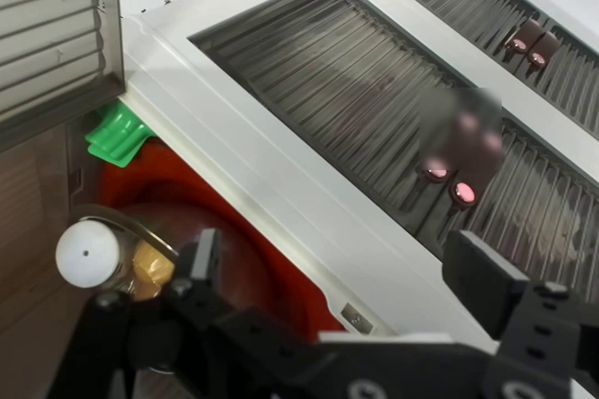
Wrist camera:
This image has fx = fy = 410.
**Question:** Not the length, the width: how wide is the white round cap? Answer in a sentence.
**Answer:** That'd be about 4.5 centimetres.

